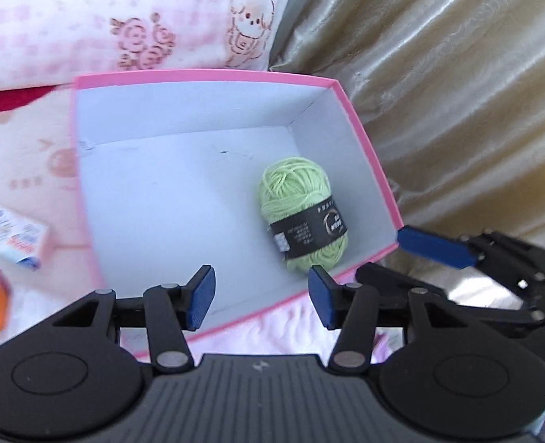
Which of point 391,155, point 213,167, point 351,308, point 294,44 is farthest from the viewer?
point 391,155

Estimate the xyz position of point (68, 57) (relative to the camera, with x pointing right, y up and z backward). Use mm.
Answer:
(-218, 173, -231)

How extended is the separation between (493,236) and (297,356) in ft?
0.617

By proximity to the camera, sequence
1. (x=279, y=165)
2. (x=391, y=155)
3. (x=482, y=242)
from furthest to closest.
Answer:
(x=391, y=155), (x=279, y=165), (x=482, y=242)

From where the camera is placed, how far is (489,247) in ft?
0.529

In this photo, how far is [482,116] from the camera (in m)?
0.420

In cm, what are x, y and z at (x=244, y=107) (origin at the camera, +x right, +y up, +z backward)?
(-3.1, 12.7, -31.7)

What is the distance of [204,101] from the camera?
278mm

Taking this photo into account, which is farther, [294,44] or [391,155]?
[391,155]

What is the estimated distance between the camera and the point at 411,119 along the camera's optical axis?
1.744 feet

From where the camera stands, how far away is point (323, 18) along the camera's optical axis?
19.49 inches

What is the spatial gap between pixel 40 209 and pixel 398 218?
36.7cm

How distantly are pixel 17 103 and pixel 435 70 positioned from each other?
0.665 meters

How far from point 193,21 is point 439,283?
52.0 cm

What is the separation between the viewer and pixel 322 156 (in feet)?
1.233

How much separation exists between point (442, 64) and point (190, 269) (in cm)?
55.4

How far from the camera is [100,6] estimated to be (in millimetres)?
217

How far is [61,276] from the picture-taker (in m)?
0.225

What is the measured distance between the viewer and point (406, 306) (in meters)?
0.092

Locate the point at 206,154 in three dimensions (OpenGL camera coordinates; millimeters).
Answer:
(-76, 77, -336)

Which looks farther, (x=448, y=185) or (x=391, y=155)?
(x=391, y=155)

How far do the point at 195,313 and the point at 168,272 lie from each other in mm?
192

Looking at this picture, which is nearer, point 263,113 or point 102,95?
point 102,95
